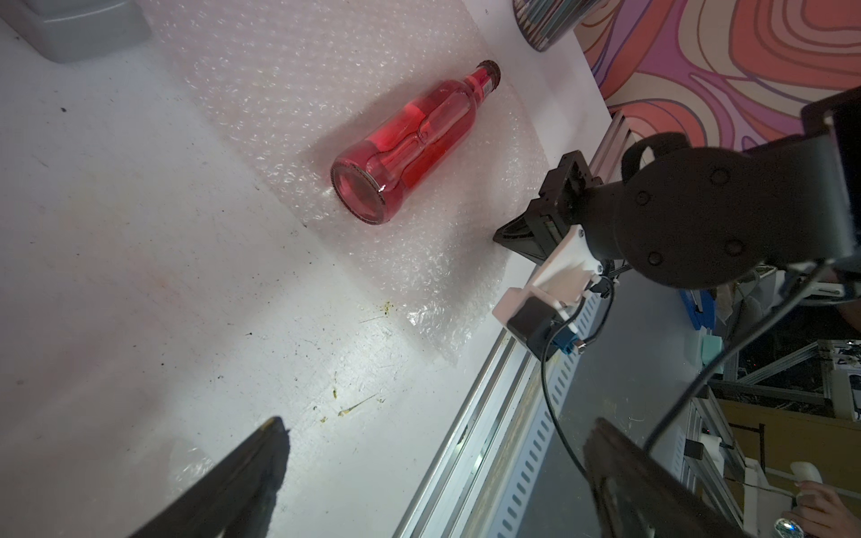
Q1. What's the along-axis gap between the gripper tips and the bottle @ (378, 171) in mm? No need to be exact.
A1. 156 mm

Q2. I need to line up with the bottle. How far sideways in mm? No need to be exact.
A2. left: 37 mm

Q3. As seen by the hand camera, should the hand move up or down to line up on the bottle?
A3. up

